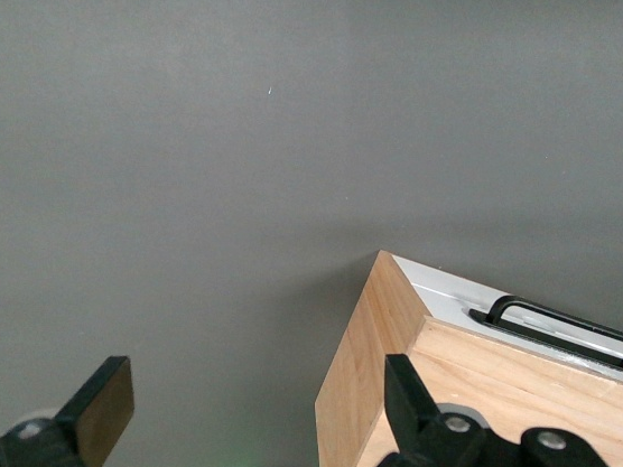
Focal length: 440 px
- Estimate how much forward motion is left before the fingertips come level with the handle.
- 27.4 cm
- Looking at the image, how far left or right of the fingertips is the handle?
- right: 23.3 cm
